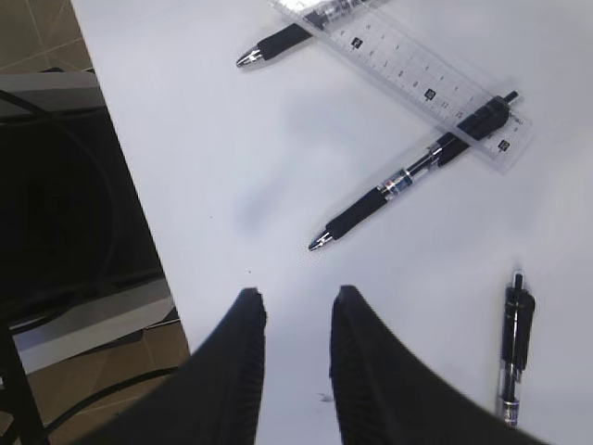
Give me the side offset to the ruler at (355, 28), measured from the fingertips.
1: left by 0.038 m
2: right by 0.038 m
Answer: 2
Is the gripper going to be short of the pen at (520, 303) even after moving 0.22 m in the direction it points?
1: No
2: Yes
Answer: 1
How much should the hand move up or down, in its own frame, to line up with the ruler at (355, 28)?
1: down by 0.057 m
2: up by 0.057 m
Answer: 2
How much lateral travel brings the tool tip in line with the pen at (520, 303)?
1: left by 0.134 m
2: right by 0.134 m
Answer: 2
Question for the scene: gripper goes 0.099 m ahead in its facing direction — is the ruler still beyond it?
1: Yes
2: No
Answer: 1
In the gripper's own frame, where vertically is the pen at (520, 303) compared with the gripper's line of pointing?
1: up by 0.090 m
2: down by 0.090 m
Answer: 2
